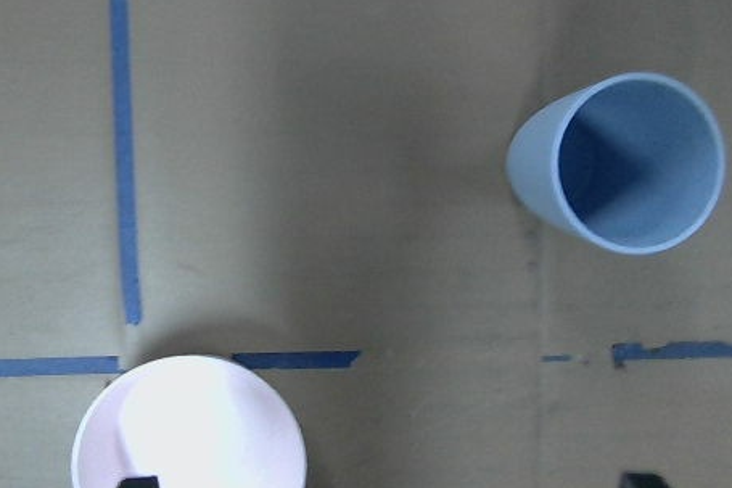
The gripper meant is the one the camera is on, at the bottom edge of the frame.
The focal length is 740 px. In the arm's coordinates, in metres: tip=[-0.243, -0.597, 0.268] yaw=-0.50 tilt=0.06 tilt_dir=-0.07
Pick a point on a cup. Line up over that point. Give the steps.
Cup: pixel (618, 163)
Going straight down, the gripper lands at: (333, 276)
Offset right in the image ≈ 0.153 m
Offset up in the image ≈ 0.063 m
Image right, in the arm's axes = (cos(yaw), sin(yaw)) = (cos(-0.50), sin(-0.50)) = (0.878, -0.479)
Image up, in the arm's axes = (-sin(yaw), cos(yaw)) = (0.479, 0.878)
Move = offset right × image right + offset up × image up = 0.153 × (0.878, -0.479) + 0.063 × (0.479, 0.878) = (0.165, -0.018) m
Target = tip + move = (-0.243, -0.597) + (0.165, -0.018) = (-0.078, -0.615) m
Distance to move = √(0.165² + (-0.018)²) = 0.166 m
Already lined up (within 0.02 m)? 0.166 ≥ 0.02, so no
